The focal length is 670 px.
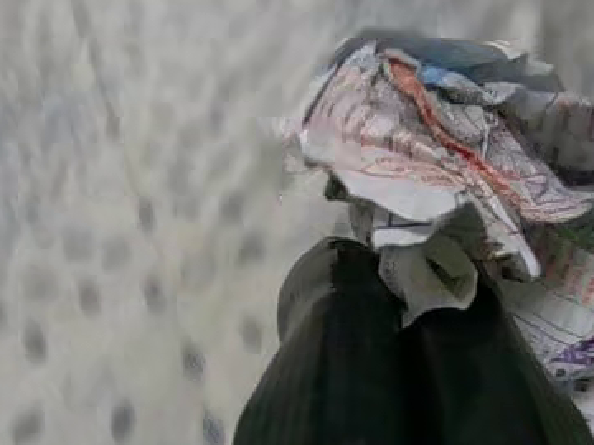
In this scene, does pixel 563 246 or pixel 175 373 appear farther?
pixel 175 373

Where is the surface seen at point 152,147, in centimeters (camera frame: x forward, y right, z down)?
(19.2, -4.1, -2.1)

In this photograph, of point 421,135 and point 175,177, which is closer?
point 421,135

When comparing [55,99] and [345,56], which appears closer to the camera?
[345,56]

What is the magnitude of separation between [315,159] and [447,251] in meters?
0.021

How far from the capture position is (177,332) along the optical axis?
0.528 feet

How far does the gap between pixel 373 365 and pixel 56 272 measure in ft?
0.397

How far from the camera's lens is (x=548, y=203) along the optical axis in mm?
89

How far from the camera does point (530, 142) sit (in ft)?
0.311

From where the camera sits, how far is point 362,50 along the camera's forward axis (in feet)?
0.311

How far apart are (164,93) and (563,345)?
0.148m

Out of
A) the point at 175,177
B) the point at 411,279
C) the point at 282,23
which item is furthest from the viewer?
the point at 282,23

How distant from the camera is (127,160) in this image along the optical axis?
7.41 inches

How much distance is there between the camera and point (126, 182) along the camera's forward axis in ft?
0.604

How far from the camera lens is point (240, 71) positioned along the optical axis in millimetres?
214

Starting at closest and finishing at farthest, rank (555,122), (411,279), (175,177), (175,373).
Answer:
(411,279) < (555,122) < (175,373) < (175,177)

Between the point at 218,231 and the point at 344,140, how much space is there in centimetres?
9.6

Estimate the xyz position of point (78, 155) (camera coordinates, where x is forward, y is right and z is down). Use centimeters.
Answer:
(18.7, -6.0, -1.8)

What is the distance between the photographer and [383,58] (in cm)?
9.2

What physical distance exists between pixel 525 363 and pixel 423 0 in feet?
0.693

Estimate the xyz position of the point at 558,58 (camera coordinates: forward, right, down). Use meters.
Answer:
(0.244, 0.097, -0.061)

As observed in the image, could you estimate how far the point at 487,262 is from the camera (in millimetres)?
81

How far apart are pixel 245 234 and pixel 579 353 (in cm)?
10.3
